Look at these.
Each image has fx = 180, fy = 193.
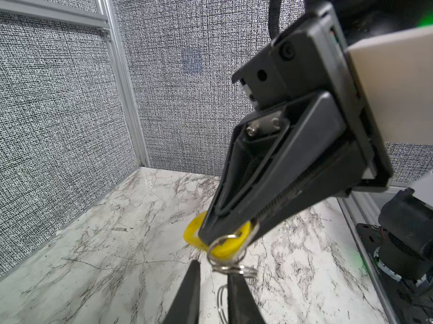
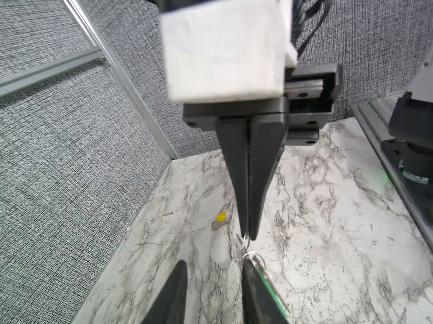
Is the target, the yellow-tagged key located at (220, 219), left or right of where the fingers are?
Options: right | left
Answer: right
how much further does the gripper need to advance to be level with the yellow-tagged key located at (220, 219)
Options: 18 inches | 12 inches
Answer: 12 inches
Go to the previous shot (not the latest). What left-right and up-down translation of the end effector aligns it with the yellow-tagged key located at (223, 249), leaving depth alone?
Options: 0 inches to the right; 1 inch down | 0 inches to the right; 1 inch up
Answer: 0 inches to the right; 1 inch up
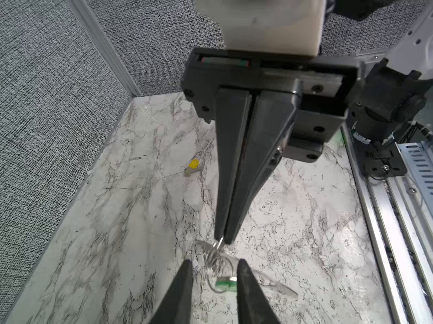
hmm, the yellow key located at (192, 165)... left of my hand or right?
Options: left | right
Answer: left
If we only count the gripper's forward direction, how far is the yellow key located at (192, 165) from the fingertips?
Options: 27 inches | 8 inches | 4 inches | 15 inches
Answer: 15 inches
